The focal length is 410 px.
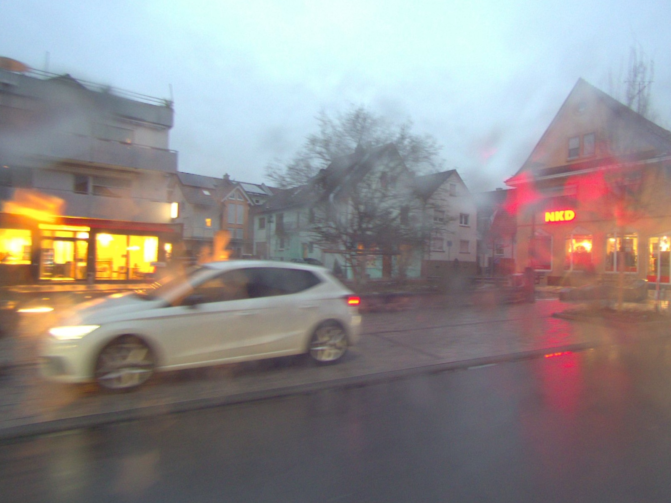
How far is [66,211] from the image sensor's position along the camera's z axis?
21.5 m

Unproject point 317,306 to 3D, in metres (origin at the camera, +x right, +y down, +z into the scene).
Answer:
(-0.25, 0.75, 5.89)

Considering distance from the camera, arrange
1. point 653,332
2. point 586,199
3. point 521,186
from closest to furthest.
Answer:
point 653,332 < point 586,199 < point 521,186

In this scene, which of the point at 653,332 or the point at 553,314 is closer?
the point at 653,332

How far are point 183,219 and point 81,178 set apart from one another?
23.5 metres

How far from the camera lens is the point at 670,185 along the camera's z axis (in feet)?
77.7

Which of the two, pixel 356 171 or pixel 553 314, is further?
pixel 356 171

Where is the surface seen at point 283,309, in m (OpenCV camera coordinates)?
(-0.69, 0.75, 5.61)

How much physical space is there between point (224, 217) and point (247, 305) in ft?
139

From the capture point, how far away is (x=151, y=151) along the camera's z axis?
2368cm

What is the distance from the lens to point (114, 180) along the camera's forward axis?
24.0 meters

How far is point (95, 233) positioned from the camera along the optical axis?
23.5m

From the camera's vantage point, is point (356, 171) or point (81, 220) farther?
point (81, 220)

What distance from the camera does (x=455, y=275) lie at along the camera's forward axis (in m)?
12.7

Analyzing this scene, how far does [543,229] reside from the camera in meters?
28.1

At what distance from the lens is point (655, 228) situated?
22.7 meters

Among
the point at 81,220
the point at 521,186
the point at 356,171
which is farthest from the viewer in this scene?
the point at 521,186

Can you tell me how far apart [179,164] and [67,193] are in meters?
5.66

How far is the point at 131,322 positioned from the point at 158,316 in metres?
0.28

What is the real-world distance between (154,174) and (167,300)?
22.4 meters

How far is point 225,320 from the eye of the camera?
524cm

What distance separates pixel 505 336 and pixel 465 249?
34.3 metres

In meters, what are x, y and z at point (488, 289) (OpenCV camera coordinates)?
(4.89, 1.17, 13.00)
